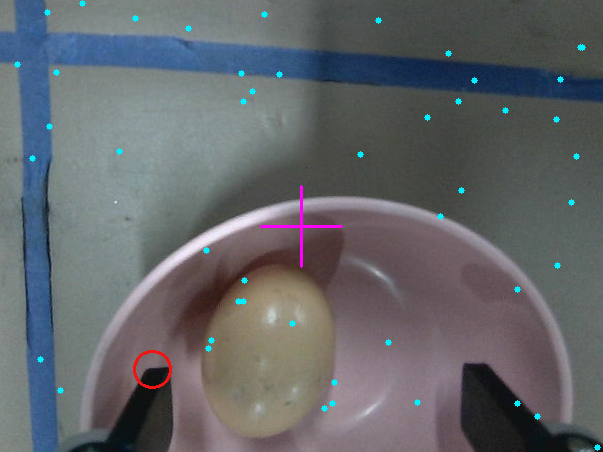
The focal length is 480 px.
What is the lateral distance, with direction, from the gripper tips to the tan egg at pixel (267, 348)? 1.5 cm to the left
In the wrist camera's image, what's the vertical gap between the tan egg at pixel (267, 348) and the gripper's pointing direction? 1.6 cm up
